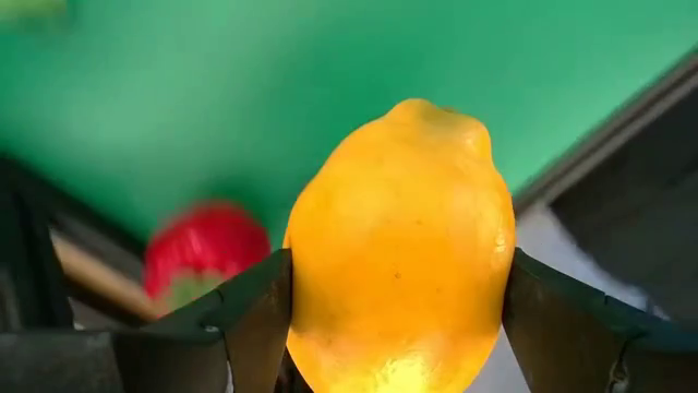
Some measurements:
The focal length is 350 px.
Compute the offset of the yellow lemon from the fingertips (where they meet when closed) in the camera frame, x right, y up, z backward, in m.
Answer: [0.001, 0.008, 0.025]
